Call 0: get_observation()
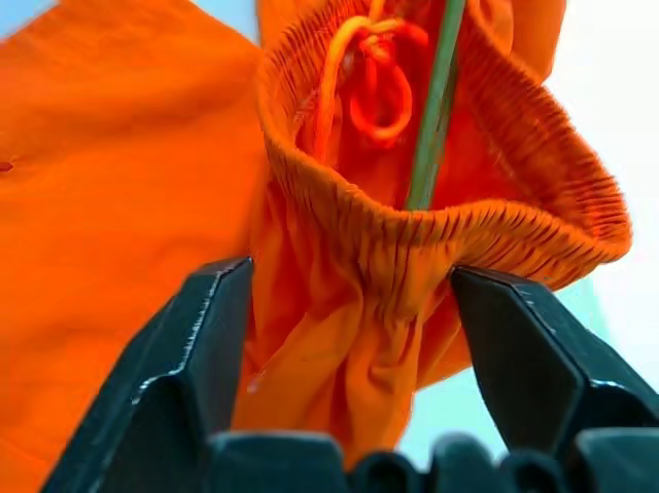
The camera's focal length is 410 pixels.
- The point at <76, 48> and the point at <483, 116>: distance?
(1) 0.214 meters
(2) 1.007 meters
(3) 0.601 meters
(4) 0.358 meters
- 1
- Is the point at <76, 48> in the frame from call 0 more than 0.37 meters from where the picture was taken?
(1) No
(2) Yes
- 1
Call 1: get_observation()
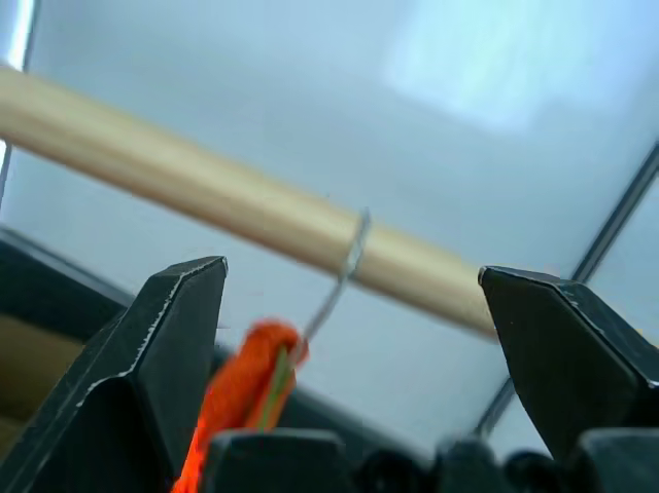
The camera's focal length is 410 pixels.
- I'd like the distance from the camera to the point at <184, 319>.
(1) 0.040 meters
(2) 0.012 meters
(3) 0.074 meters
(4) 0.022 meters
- 3
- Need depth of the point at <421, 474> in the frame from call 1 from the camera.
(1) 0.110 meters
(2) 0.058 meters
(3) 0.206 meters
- 2
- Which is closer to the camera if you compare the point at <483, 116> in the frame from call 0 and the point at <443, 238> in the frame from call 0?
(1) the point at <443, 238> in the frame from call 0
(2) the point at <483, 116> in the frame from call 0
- 1
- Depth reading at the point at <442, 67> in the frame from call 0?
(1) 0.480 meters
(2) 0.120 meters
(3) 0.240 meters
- 2
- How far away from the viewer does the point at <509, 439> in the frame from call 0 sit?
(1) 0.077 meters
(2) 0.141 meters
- 1
